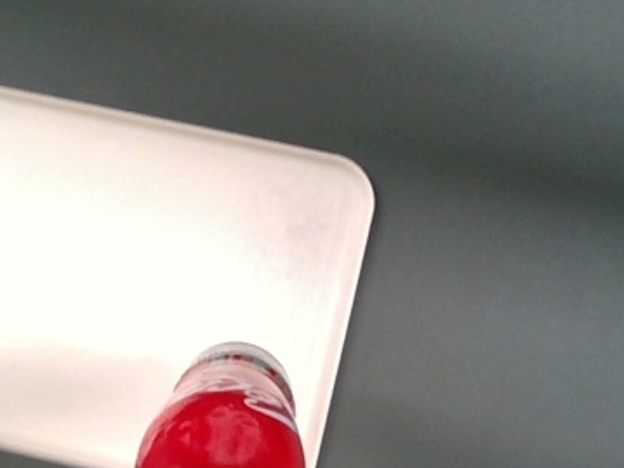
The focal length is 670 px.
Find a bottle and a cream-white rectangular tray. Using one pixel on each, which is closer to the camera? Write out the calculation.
Bottle: pixel (219, 458), depth ≈ 17.8 cm
Cream-white rectangular tray: pixel (53, 249), depth ≈ 51.6 cm
Depths: 17.8 < 51.6
Closer to the camera: bottle
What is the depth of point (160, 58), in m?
0.499
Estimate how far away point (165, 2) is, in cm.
49.5
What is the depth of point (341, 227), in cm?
50.1
